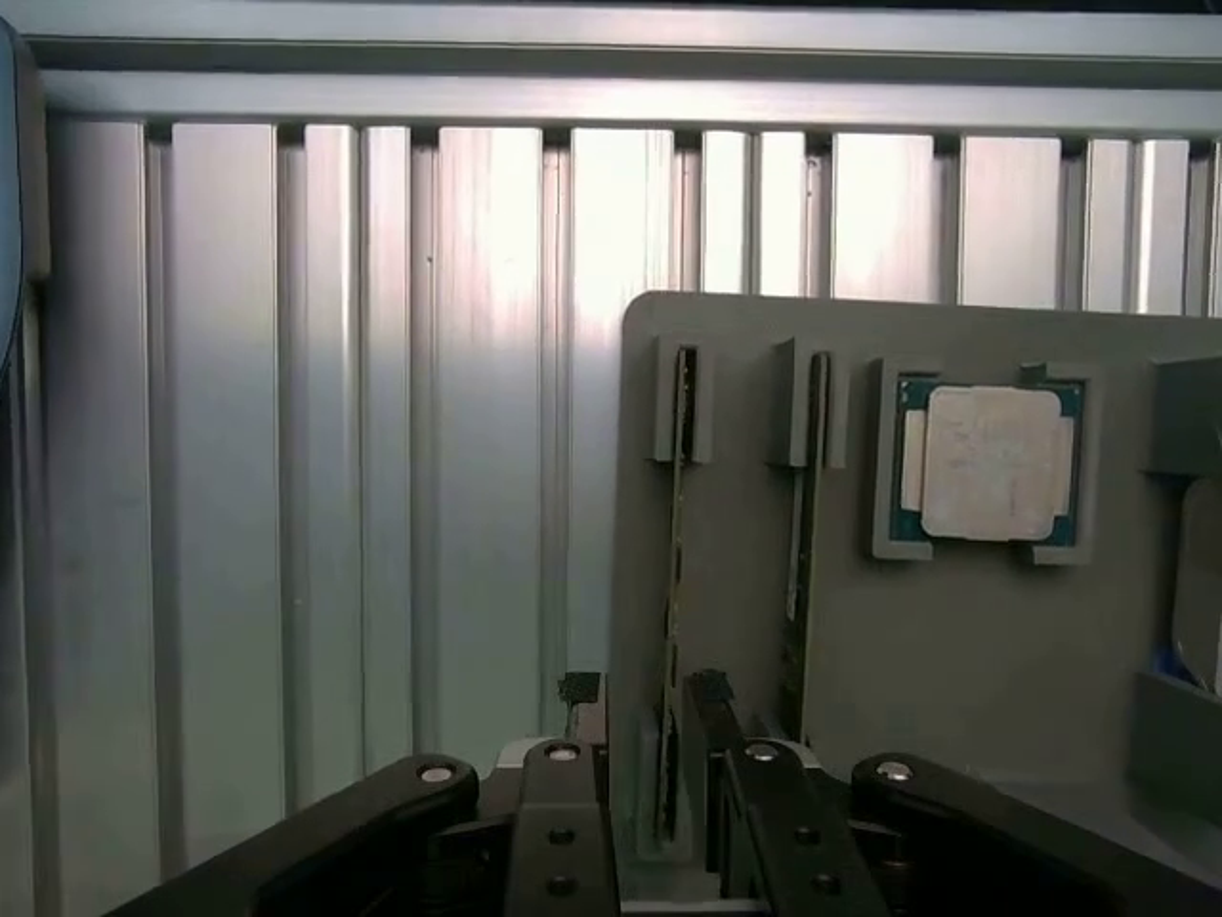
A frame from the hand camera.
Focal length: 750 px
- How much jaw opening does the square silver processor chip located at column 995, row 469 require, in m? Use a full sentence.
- The real-world width of the square silver processor chip located at column 995, row 469 is close to 0.041 metres.
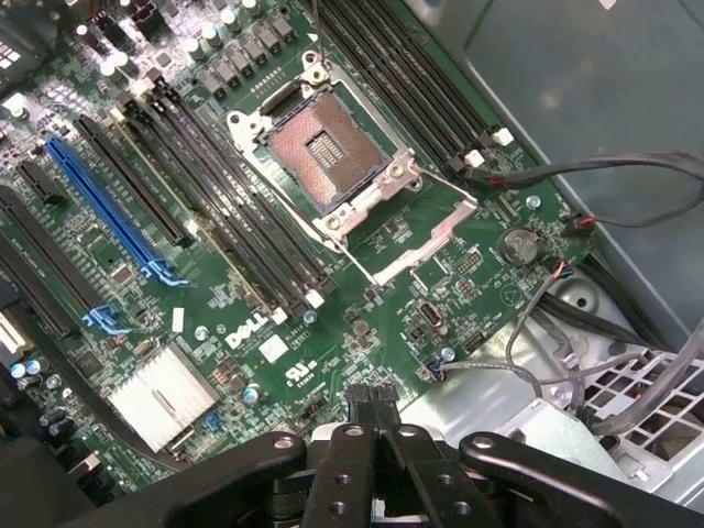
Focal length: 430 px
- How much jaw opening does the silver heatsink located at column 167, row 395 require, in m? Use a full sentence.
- The real-world width of the silver heatsink located at column 167, row 395 is close to 0.045 metres.
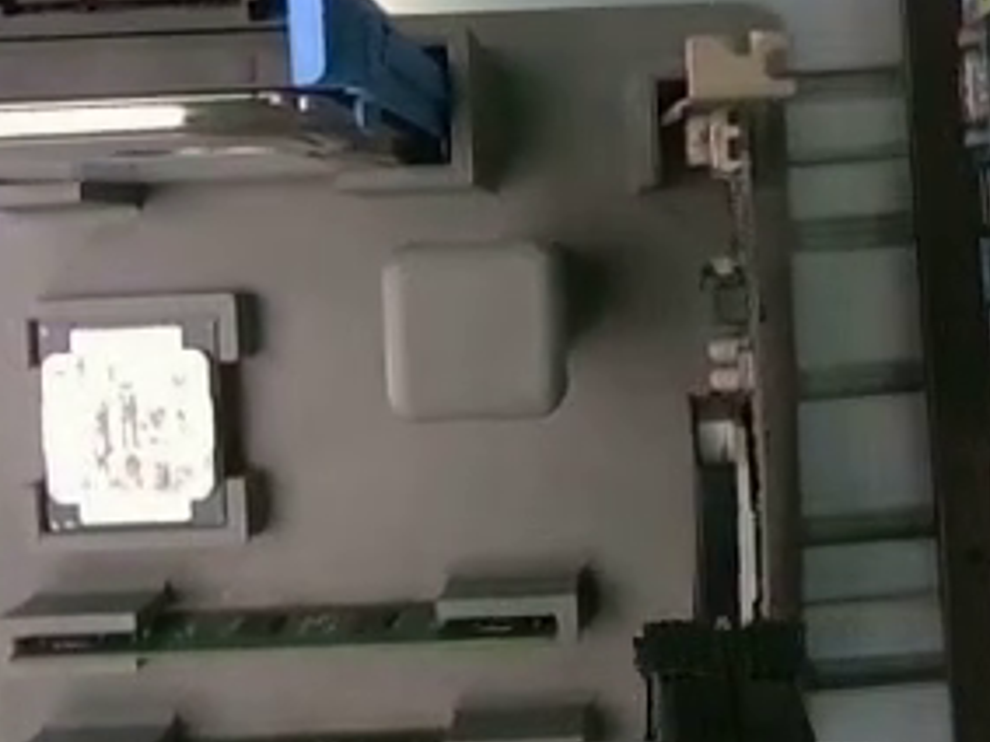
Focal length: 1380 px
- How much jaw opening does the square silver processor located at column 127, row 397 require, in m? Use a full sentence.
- The real-world width of the square silver processor located at column 127, row 397 is close to 0.044 metres.
